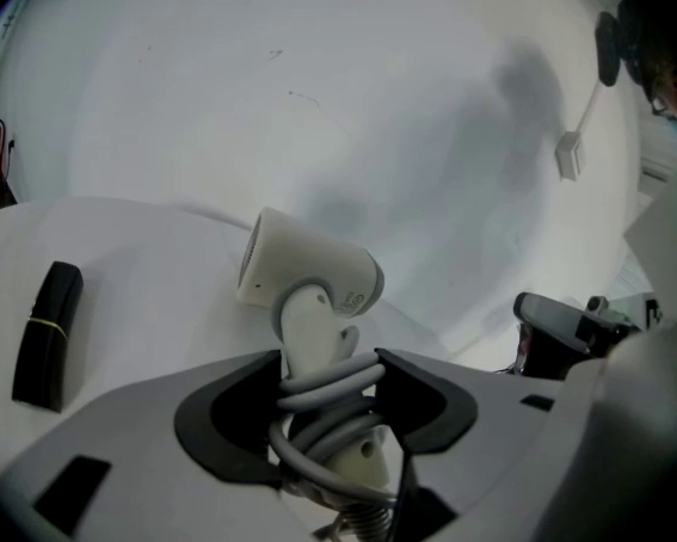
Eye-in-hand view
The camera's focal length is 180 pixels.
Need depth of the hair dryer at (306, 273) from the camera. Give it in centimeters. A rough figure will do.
Looks like 12 cm.
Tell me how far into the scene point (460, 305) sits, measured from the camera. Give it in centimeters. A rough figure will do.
Depth: 40 cm.
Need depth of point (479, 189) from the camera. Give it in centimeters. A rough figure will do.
Estimated at 26 cm.
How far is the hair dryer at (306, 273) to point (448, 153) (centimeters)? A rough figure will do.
About 29 cm apart.
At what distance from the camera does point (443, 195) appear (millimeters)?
Point (443, 195) sits about 265 mm away.
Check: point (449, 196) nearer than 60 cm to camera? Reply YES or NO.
YES
